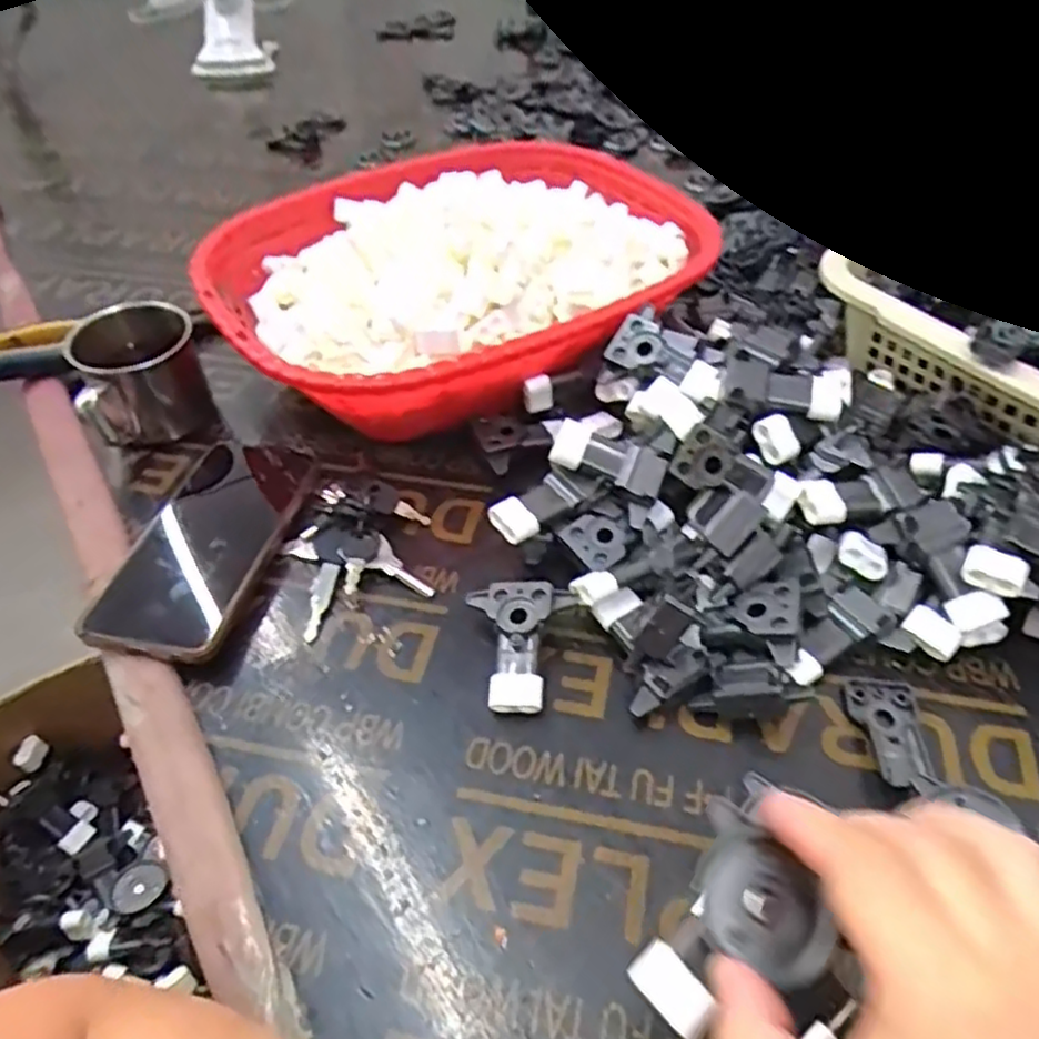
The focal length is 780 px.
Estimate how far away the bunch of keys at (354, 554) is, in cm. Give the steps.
Edges: (319, 492), (318, 637)
Actual size ≈ 8.4 cm
Size in pixels = √((319 − 318)² + (637 − 492)²) = 145 px
Depth = focal length × actual size / size in pixels = 780 × 8.4 / 145 = 45.2 cm
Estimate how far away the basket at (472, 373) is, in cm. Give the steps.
Edges: (240, 357), (691, 198)
Actual size ≈ 35.3 cm
Size in pixels = √((691 − 240)² + (357 − 198)²) = 478 px
Depth = focal length × actual size / size in pixels = 780 × 35.3 / 478 = 57.6 cm
